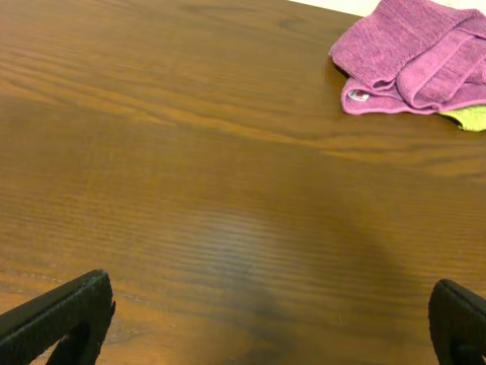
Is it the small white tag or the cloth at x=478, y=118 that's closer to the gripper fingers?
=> The small white tag.
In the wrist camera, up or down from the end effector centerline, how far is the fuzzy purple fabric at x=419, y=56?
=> 4.4cm up.
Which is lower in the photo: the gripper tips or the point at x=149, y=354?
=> The point at x=149, y=354.
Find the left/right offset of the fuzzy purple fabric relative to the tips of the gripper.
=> 18.0cm to the right.
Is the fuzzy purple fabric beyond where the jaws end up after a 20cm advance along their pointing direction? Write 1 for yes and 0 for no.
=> 1
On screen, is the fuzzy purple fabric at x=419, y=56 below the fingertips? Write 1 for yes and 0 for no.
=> 0.
